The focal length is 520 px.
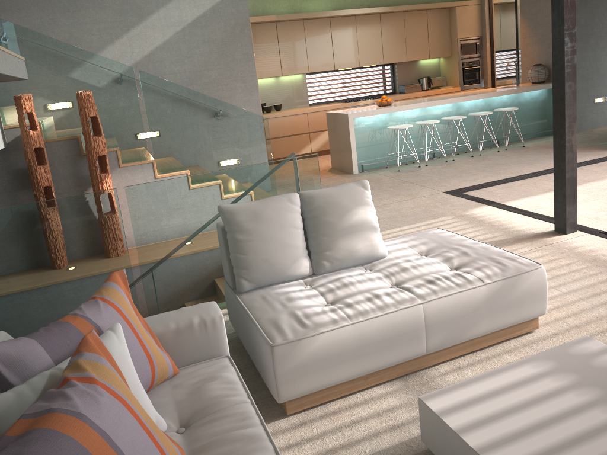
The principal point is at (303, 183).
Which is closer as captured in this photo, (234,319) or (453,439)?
(453,439)

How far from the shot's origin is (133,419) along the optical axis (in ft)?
4.63

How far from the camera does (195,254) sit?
11.6 ft

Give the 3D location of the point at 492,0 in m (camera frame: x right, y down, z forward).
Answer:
(3.76, -3.65, 10.42)

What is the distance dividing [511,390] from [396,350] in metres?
0.61

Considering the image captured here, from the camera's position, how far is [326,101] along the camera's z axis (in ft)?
34.2

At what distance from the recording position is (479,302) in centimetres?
269

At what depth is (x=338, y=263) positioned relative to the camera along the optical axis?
10.1 ft

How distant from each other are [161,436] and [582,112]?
375 inches

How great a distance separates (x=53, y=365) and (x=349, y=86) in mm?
9428

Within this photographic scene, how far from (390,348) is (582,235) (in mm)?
2590

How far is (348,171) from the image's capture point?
312 inches

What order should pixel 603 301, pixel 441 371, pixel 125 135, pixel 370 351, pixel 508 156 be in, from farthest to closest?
1. pixel 508 156
2. pixel 125 135
3. pixel 603 301
4. pixel 441 371
5. pixel 370 351

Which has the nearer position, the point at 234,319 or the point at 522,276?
the point at 522,276

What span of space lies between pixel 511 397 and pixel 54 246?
8.73 feet

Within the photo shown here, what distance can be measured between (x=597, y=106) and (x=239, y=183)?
321 inches

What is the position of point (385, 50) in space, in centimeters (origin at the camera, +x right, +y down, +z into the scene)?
(158, -258, 1014)

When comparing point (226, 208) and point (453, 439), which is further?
point (226, 208)

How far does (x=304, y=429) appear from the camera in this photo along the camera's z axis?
2344 mm

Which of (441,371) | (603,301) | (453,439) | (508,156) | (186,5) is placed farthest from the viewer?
(508,156)

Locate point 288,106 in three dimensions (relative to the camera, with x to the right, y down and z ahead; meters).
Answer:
(-0.29, -1.48, 10.02)

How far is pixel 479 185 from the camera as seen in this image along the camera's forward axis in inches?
247

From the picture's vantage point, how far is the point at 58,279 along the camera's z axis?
3.26 m
